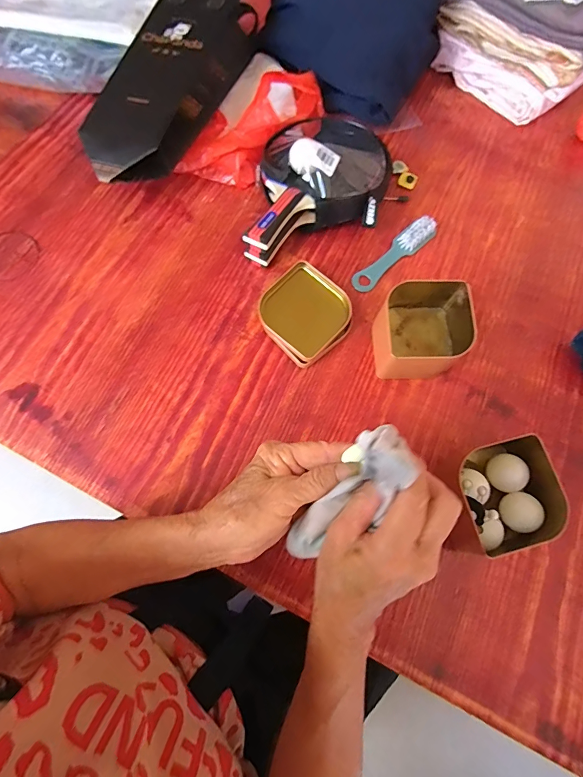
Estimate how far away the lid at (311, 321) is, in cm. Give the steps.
Edge pixels: (273, 284), (333, 347)
Real span across the view: about 10.6 cm
Apparent span = sqrt((333 - 273)^2 + (347 - 284)^2) = 87 px
Focal length: about 390 px
Distance = focal length * real span / apparent span = 390 * 10.6 / 87 = 47.5 cm
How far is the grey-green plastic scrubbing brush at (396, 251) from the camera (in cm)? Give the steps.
Edge pixels: (354, 290), (434, 219)
Real span across the view: about 13.9 cm
Apparent span = sqrt((434 - 354)^2 + (290 - 219)^2) = 107 px
Distance = focal length * real span / apparent span = 390 * 13.9 / 107 = 50.7 cm
